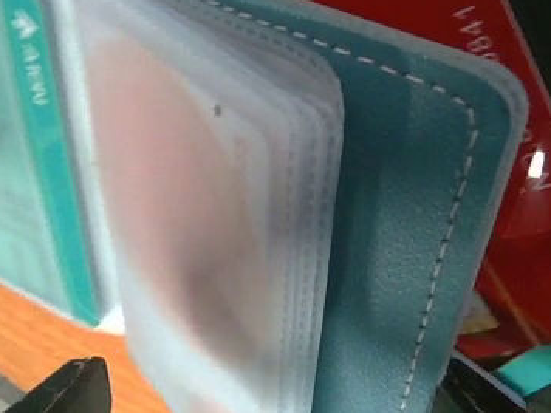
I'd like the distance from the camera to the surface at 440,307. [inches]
Roughly 3.4 inches.
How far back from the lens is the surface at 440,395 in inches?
Roughly 3.7 inches.
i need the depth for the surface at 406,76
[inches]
Roughly 2.8 inches.
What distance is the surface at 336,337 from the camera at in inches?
Roughly 3.9 inches.
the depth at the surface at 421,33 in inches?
Roughly 3.2 inches.
